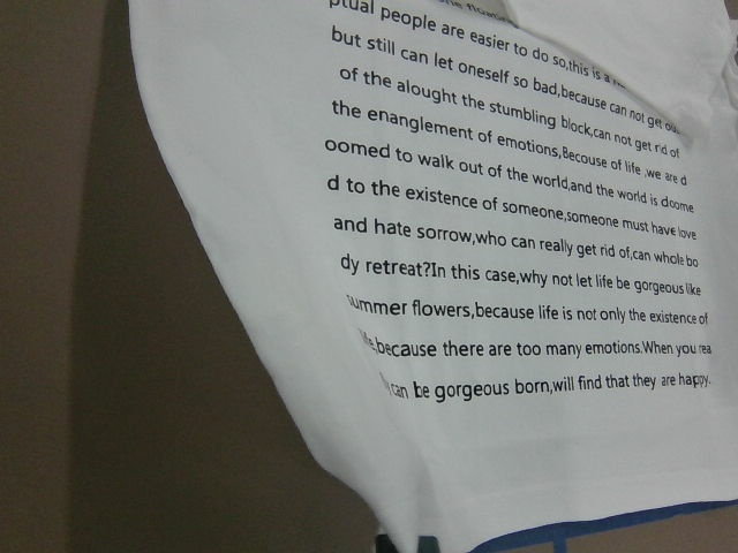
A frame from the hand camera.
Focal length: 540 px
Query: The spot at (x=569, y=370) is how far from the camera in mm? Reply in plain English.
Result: Its depth is about 340 mm.
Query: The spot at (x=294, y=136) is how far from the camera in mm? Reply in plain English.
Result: Its depth is about 283 mm.
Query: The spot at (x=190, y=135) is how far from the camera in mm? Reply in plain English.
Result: Its depth is about 251 mm.
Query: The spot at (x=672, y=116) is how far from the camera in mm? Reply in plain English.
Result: Its depth is about 435 mm.
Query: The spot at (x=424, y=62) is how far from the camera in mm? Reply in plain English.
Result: Its depth is about 332 mm.
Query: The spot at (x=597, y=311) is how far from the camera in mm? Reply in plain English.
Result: Its depth is about 361 mm.
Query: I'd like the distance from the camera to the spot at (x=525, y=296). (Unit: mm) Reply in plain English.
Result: About 335 mm from the camera.
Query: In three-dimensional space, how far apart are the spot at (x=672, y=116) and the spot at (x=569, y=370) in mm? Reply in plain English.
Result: ~244 mm
